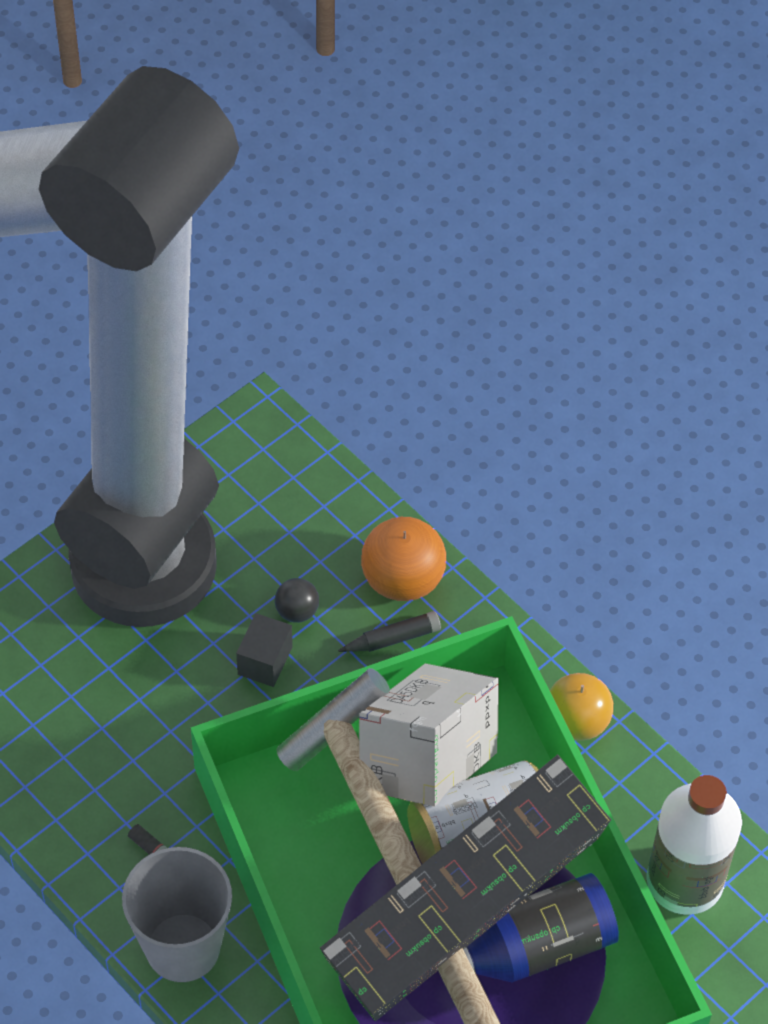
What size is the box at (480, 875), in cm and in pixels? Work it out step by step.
True size ~ 23.5 cm
Edge pixels: (346, 984), (586, 790)
Apparent size = sqrt((586 - 346)**2 + (984 - 790)**2) = 309 px
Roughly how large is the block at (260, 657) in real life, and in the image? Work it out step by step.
True size ~ 5.8 cm
Edge pixels: (252, 679), (276, 620)
Apparent size = sqrt((276 - 252)**2 + (679 - 620)**2) = 64 px
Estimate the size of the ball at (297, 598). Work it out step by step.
True size ~ 4.0 cm
Edge pixels: (297, 578), (297, 622)
Apparent size = 622 - 578 = 44 px
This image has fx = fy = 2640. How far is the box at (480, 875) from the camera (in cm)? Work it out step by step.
Depth = focal length * true size / apparent size = 2640 * 23.5 / 309 = 200.8 cm
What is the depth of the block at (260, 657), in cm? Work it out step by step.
Depth = focal length * true size / apparent size = 2640 * 5.8 / 64 = 239.2 cm
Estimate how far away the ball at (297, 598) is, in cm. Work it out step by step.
Depth = focal length * true size / apparent size = 2640 * 4.0 / 44 = 240.0 cm
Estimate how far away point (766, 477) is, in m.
3.553
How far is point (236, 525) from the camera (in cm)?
246.0
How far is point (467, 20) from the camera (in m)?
3.995
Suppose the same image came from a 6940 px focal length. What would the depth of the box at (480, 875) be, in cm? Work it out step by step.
Depth = focal length * true size / apparent size = 6940 * 23.5 / 309 = 527.8 cm
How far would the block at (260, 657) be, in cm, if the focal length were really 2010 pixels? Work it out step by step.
Depth = focal length * true size / apparent size = 2010 * 5.8 / 64 = 182.2 cm
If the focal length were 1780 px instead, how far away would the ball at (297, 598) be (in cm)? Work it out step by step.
Depth = focal length * true size / apparent size = 1780 * 4.0 / 44 = 161.8 cm
